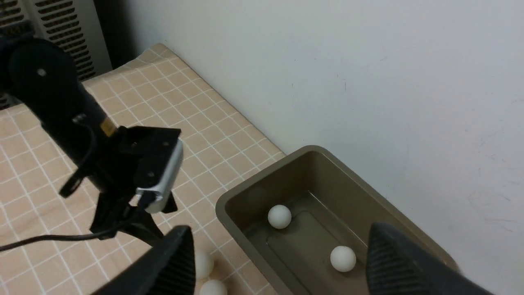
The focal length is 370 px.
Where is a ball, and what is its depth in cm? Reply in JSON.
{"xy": [342, 257], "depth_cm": 57.8}
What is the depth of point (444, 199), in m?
0.50
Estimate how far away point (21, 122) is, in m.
0.74
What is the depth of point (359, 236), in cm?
63.8
